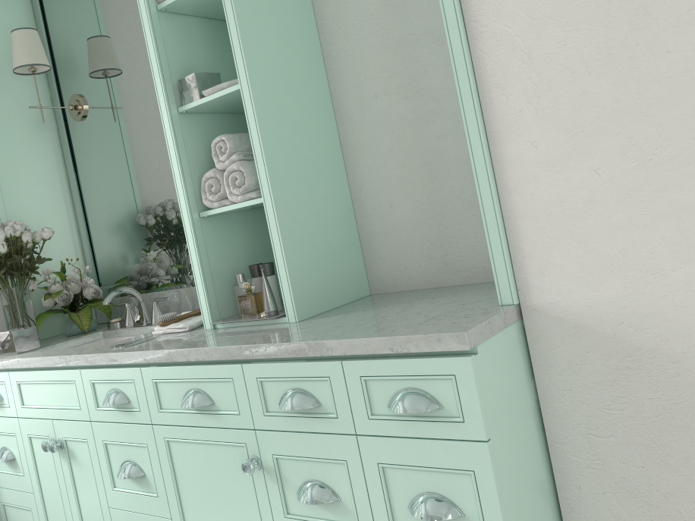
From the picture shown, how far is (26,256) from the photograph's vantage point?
11.0 ft

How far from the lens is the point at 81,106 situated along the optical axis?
3.63 meters

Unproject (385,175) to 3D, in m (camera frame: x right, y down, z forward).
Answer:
(0.15, -0.32, 2.55)

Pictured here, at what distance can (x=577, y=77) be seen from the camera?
1646mm

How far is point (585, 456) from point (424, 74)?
1359 mm

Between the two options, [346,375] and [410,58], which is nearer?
[346,375]

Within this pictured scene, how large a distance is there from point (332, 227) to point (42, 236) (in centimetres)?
164

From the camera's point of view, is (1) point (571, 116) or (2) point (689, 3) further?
(1) point (571, 116)

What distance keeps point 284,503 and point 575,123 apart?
141 cm

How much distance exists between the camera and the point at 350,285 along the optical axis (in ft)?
8.50

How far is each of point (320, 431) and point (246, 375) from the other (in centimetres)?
31

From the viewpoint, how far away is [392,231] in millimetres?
2572

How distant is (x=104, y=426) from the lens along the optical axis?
2.67 m

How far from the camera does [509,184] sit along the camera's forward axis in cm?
181

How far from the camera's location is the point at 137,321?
3.31m

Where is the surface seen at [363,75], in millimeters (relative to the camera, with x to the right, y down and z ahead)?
(62, -705, 2524)

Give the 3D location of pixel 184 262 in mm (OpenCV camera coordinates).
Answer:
(-803, 6, 3346)

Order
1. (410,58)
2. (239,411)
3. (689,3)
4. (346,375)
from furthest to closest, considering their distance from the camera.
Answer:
(410,58) > (239,411) > (346,375) > (689,3)

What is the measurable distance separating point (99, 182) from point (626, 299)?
2909mm

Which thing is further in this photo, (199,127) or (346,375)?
(199,127)

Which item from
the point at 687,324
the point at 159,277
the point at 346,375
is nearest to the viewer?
the point at 687,324

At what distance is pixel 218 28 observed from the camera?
9.25 feet

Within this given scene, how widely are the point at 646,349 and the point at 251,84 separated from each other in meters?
1.49
